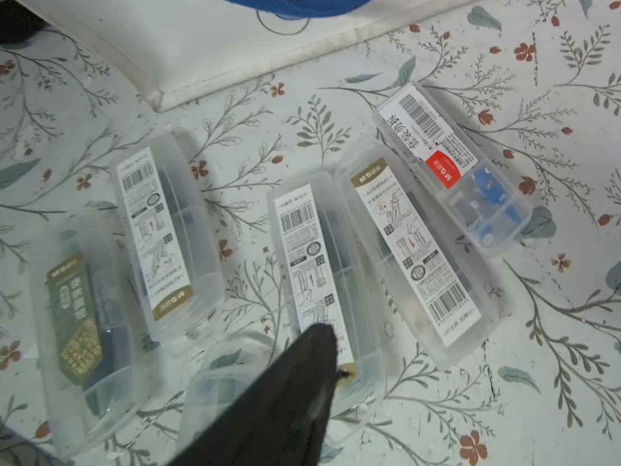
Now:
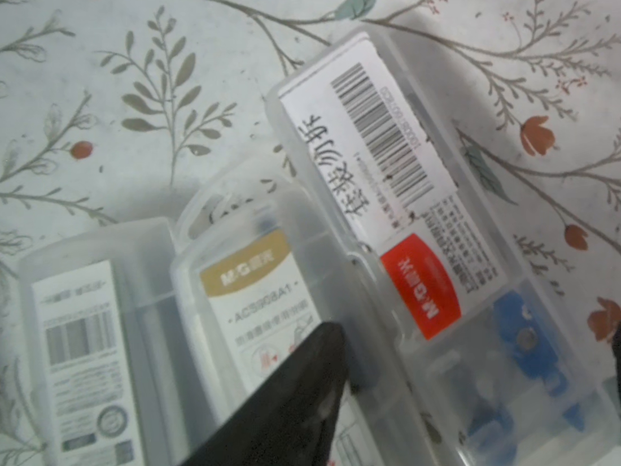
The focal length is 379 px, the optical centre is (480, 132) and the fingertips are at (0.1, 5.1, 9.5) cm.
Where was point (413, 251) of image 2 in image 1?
[438, 156]
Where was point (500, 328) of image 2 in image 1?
[477, 180]
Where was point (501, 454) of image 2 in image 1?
[485, 234]
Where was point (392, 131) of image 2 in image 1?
[425, 115]
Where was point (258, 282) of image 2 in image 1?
[375, 178]
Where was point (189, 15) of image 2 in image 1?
[327, 96]
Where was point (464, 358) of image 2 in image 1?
[464, 194]
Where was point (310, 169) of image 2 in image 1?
[393, 135]
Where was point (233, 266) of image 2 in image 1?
[364, 174]
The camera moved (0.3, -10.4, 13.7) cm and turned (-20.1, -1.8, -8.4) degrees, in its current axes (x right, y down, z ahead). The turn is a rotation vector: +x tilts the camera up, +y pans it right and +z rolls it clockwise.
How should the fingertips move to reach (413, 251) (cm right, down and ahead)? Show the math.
Match in image 1: (438, 156)
Lens distortion: small
Corrected for the turn = (438, 156) rotated by (20.1, 1.8, 8.4) degrees = (455, 15)
Disparity in y = 15 - 251 = -236 px
Pixels from centre = 15 - 132 = -117 px
Depth = (focal length · move down - pixels from centre · move ahead) / disparity = (379 · (-10.4) - (-117) · 13.7) / (-236) = (-3941.6 - (-1602.9)) / (-236) = -2338.7 / (-236) = 9.9 cm
Right of the camera ≈ -1.8 cm
Down from the camera ≈ 2.9 cm
From the fingertips = (right, down, depth) - fingertips = (-1.8, 2.9, 9.9) - (0.1, 5.1, 9.5) = (-1.9, -2.2, 0.4) cm
Between the fingers? maybe
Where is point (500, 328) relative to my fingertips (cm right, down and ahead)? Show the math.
Match in image 1: (477, 180)
Lens distortion: small
Corrected for the turn = (477, 180) rotated by (20.1, 1.8, 8.4) degrees = (492, 46)
Disparity in y = 46 - 328 = -282 px
Pixels from centre = 46 - 132 = -86 px
Depth = (focal length · move down - pixels from centre · move ahead) / disparity = (379 · (-10.4) - (-86) · 13.7) / (-282) = (-3941.6 - (-1178.2)) / (-282) = -2763.4 / (-282) = 9.8 cm
Right of the camera ≈ 0.5 cm
Down from the camera ≈ 4.7 cm
From the fingertips = (right, down, depth) - fingertips = (0.5, 4.7, 9.8) - (0.1, 5.1, 9.5) = (0.4, -0.4, 0.3) cm
Between the fingers? yes
